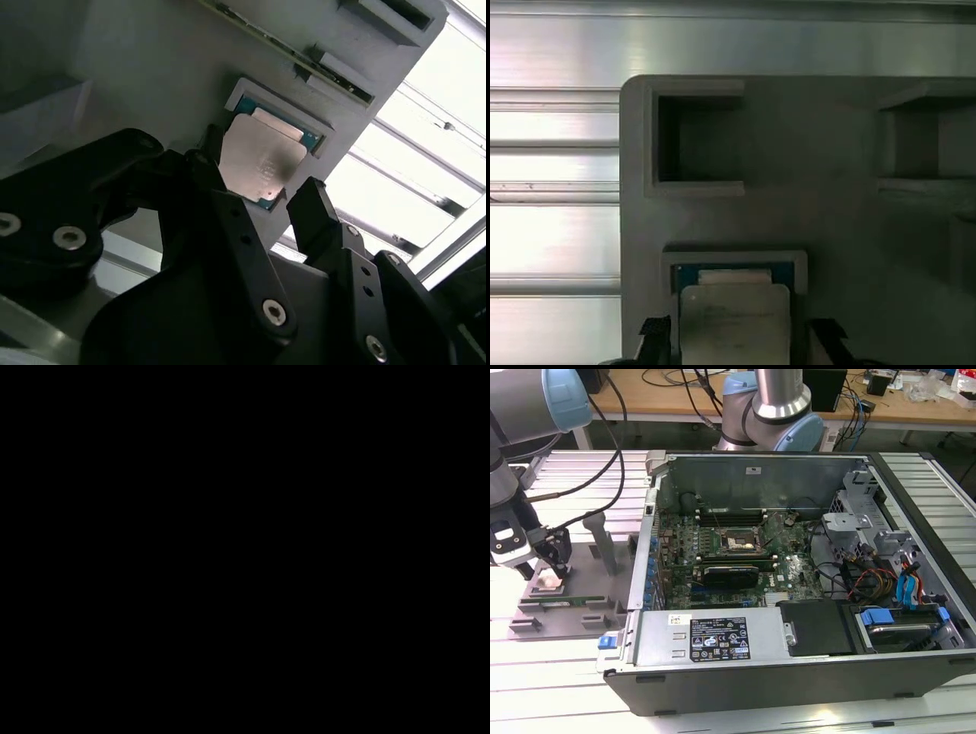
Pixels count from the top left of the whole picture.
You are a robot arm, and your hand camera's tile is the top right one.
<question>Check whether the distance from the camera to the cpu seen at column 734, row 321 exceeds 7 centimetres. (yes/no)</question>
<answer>yes</answer>
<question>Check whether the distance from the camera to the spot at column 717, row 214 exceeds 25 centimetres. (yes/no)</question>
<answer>no</answer>
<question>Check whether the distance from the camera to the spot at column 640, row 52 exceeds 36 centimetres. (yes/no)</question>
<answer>no</answer>
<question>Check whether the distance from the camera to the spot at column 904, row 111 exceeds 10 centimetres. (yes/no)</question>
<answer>yes</answer>
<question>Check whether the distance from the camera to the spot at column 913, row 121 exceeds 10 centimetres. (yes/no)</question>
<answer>yes</answer>
